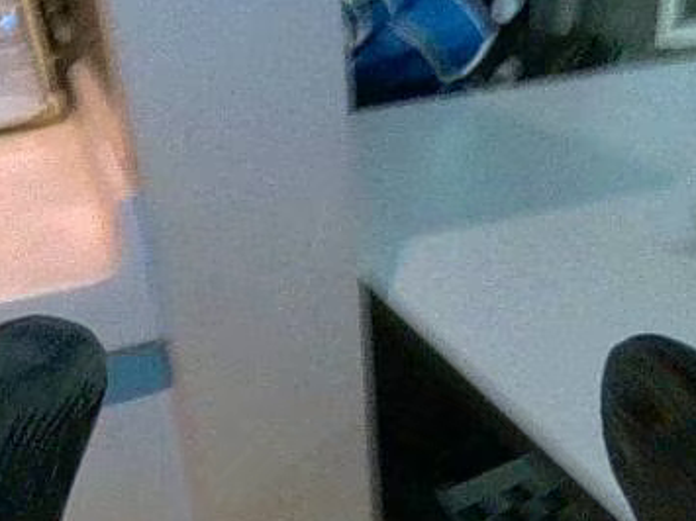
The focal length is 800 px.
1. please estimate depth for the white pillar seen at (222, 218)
12.9 in.
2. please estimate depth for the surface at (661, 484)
3.5 in.
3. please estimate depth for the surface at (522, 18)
49.4 in.
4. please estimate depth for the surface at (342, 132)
13.0 in.
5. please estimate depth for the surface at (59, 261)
13.2 in.
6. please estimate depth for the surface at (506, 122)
33.1 in.
